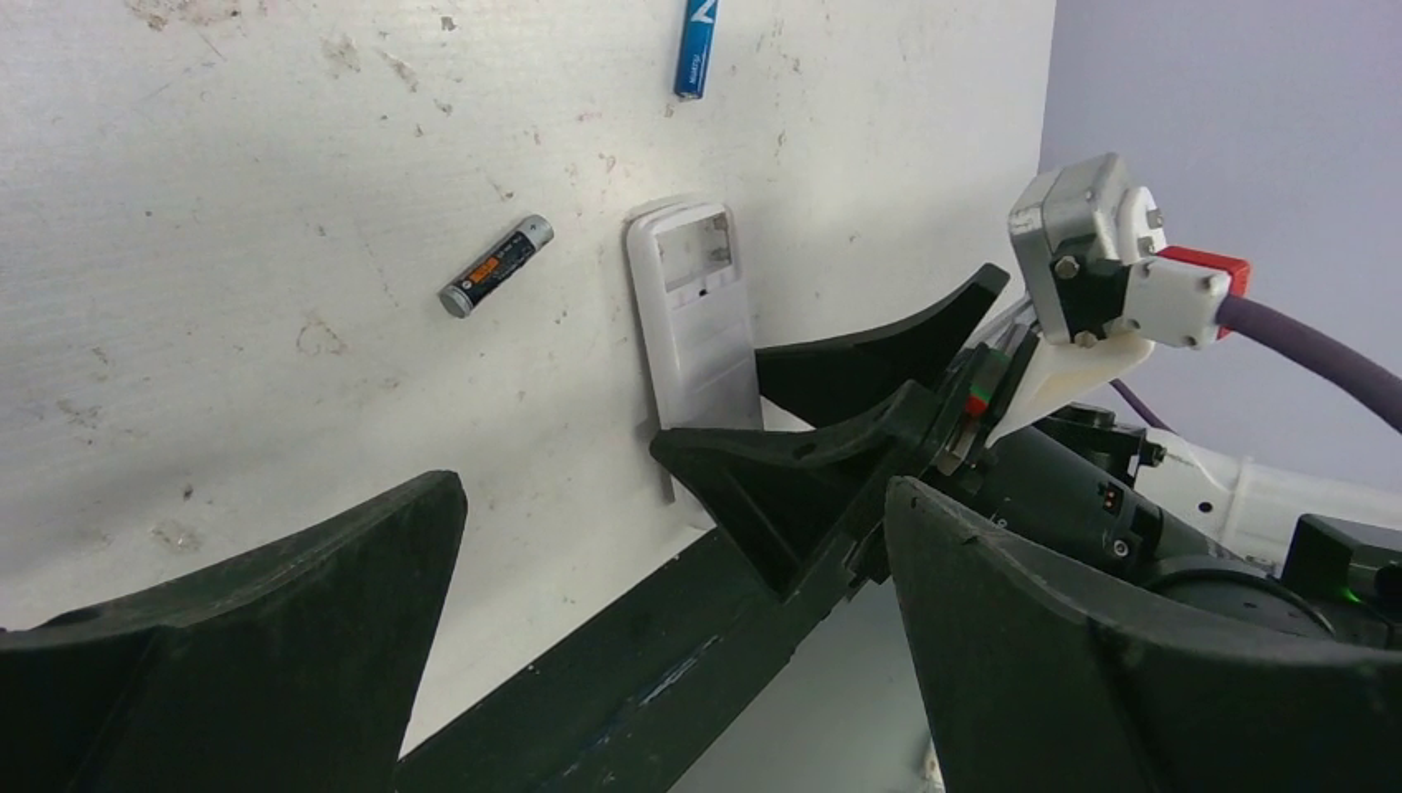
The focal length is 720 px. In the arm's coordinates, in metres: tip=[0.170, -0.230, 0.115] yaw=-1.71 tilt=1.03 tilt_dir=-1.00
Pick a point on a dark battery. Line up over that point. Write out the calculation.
Dark battery: pixel (493, 268)
Where the gripper would land: (402, 396)
Error right in the picture ~ 0.028 m
Error up in the picture ~ 0.036 m
Picture right, in the arm's axes = (cos(yaw), sin(yaw)) = (cos(-1.71), sin(-1.71)) = (-0.139, -0.990)
Picture up, in the arm's axes = (-sin(yaw), cos(yaw)) = (0.990, -0.139)
Move = error right * picture right + error up * picture up = 0.028 * (-0.139, -0.990) + 0.036 * (0.990, -0.139) = (0.032, -0.033) m
Goal = tip + move = (0.170, -0.230) + (0.032, -0.033) = (0.202, -0.263) m
Distance to move = sqrt(0.032**2 + (-0.033)**2) = 0.046 m
Already lined up (within 0.02 m)? 0.046 >= 0.02, so no
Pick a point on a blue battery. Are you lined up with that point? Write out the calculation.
Blue battery: pixel (693, 58)
Where the gripper would land: (402, 396)
Error right in the picture ~ 0.124 m
Error up in the picture ~ 0.107 m
Picture right, in the arm's axes = (cos(yaw), sin(yaw)) = (cos(-1.71), sin(-1.71)) = (-0.139, -0.990)
Picture up, in the arm's axes = (-sin(yaw), cos(yaw)) = (0.990, -0.139)
Move = error right * picture right + error up * picture up = 0.124 * (-0.139, -0.990) + 0.107 * (0.990, -0.139) = (0.089, -0.138) m
Goal = tip + move = (0.170, -0.230) + (0.089, -0.138) = (0.259, -0.368) m
Distance to move = sqrt(0.089**2 + (-0.138)**2) = 0.164 m
Lined up (within 0.02 m)? 0.164 >= 0.02, so no
